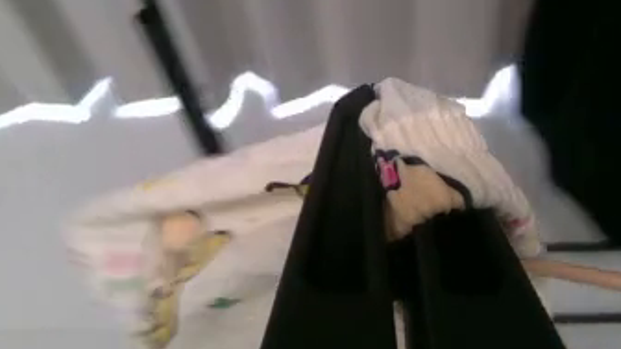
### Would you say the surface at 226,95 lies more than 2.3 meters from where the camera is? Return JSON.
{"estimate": false}

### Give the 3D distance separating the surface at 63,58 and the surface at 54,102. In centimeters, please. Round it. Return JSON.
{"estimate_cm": 14}

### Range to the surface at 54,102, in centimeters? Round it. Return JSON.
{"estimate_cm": 152}

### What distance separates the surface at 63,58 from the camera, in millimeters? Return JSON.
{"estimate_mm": 1439}

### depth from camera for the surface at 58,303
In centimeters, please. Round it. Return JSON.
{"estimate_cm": 126}

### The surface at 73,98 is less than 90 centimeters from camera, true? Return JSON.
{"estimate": false}

